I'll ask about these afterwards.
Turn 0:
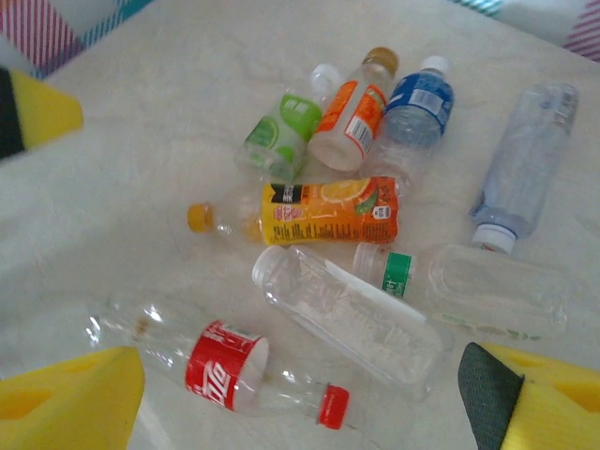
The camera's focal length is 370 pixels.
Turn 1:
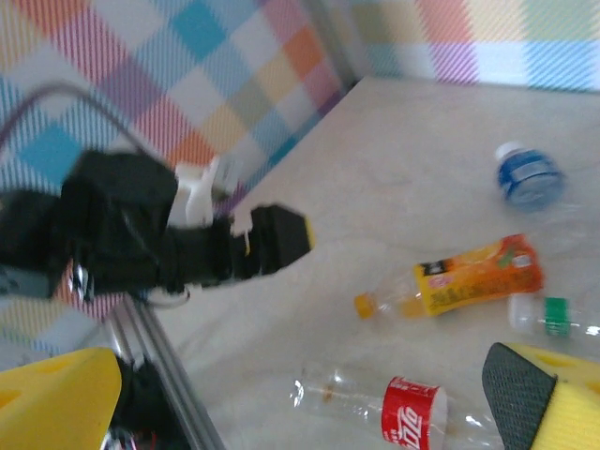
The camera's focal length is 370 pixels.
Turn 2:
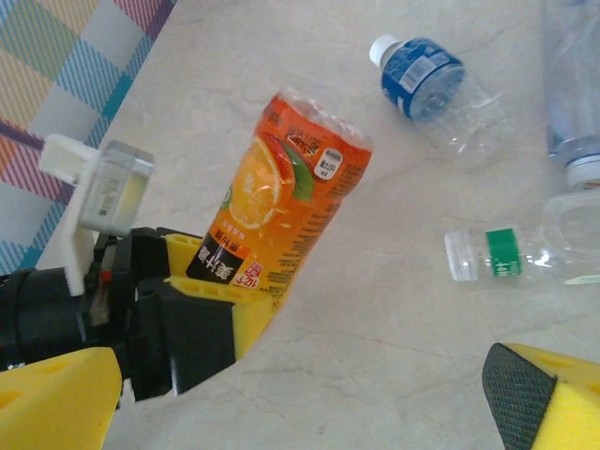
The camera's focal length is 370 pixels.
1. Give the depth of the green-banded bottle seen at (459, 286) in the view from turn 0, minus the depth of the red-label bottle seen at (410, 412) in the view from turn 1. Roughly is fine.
-2 in.
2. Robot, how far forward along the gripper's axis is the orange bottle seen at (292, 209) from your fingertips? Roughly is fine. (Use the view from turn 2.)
About 4 in.
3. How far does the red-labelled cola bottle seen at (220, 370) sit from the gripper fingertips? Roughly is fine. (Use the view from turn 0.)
About 8 in.
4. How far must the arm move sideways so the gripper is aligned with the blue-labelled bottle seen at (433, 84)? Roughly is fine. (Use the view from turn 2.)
5 in right.
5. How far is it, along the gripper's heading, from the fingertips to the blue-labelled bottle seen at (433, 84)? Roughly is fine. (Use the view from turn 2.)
About 11 in.
